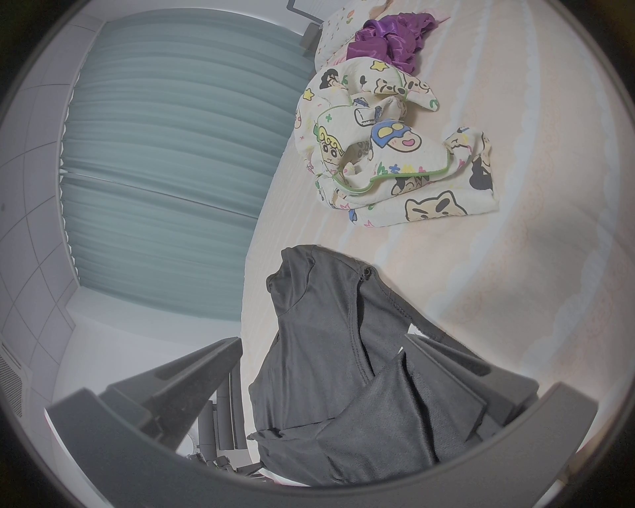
What is the distance between the camera and the point at x=223, y=360 (cm)? Answer in JSON.
=> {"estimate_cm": 6.7}
distance from camera to the point at x=184, y=202 (cm)? Answer in JSON.
=> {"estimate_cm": 129.3}
depth of the point at x=409, y=268
In cm, please. Answer in JSON.
=> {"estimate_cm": 14.3}
need distance the point at x=223, y=360 to the point at x=184, y=202
In cm, please. Answer in JSON.
=> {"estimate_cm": 177.9}
Which object lies further away from the lens, the point at x=305, y=274 or the point at x=216, y=241? Answer in JSON.
=> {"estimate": "point at x=216, y=241"}
Distance of the point at x=169, y=283 from the lens (cm)? Answer in JSON.
=> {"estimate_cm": 170.0}
Say the depth of the point at x=378, y=372. In cm, please. Answer in JSON.
=> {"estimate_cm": 13.0}
